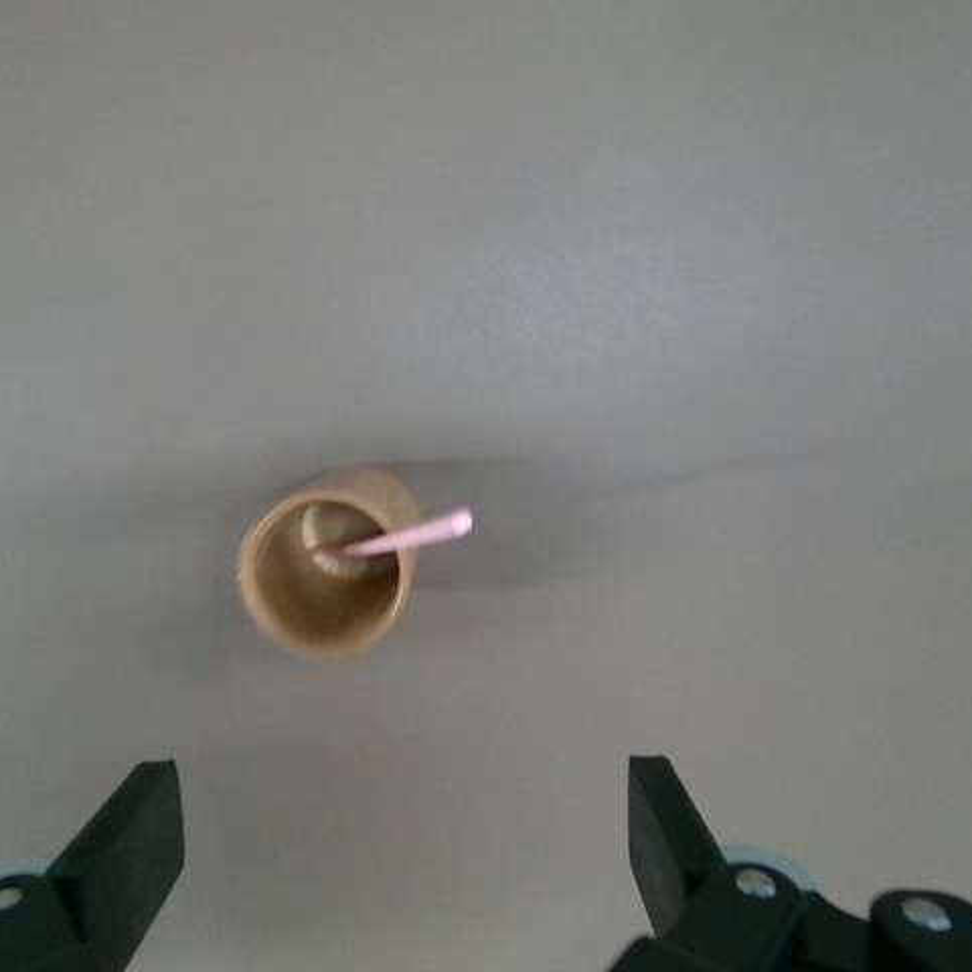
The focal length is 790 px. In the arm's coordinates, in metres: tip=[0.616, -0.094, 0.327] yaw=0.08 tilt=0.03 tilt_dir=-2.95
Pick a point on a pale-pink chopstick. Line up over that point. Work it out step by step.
Pale-pink chopstick: at (412, 533)
Going straight down, the gripper lands at: (452, 520)
Offset right in the image ≈ -0.016 m
Offset up in the image ≈ 0.011 m
Image right, in the arm's axes = (cos(yaw), sin(yaw)) = (cos(0.08), sin(0.08)) = (0.997, 0.080)
Image up, in the arm's axes = (-sin(yaw), cos(yaw)) = (-0.080, 0.997)
Move = offset right * image right + offset up * image up = -0.016 * (0.997, 0.080) + 0.011 * (-0.080, 0.997) = (-0.017, 0.010) m
Target = tip + move = (0.616, -0.094) + (-0.017, 0.010) = (0.599, -0.084) m
Length of the move = sqrt((-0.017)^2 + 0.010^2) = 0.01972 m
Lined up to begin with (within 0.02 m)? 0.01972 < 0.02, so yes
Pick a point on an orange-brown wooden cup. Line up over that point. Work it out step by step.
Orange-brown wooden cup: at (325, 576)
Going straight down, the gripper lands at: (452, 520)
Offset right in the image ≈ -0.079 m
Offset up in the image ≈ -0.031 m
Image right, in the arm's axes = (cos(yaw), sin(yaw)) = (cos(0.08), sin(0.08)) = (0.997, 0.080)
Image up, in the arm's axes = (-sin(yaw), cos(yaw)) = (-0.080, 0.997)
Move = offset right * image right + offset up * image up = -0.079 * (0.997, 0.080) + (-0.031) * (-0.080, 0.997) = (-0.076, -0.037) m
Target = tip + move = (0.616, -0.094) + (-0.076, -0.037) = (0.540, -0.131) m
Length of the move = sqrt((-0.076)^2 + (-0.037)^2) = 0.085 m
Lined up to begin with (within 0.02 m)? 0.085 >= 0.02, so no
